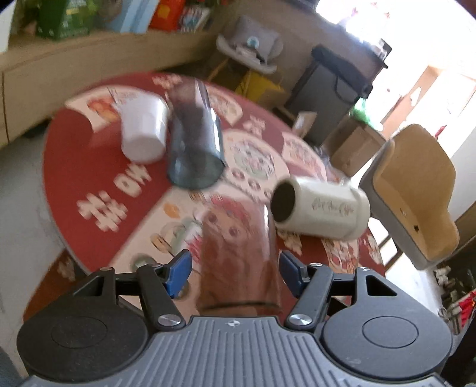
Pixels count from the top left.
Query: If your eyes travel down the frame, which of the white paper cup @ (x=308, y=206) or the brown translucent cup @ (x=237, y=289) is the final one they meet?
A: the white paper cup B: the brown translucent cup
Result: B: the brown translucent cup
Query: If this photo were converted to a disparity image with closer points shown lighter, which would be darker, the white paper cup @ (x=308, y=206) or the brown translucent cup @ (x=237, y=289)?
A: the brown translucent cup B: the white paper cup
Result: B: the white paper cup
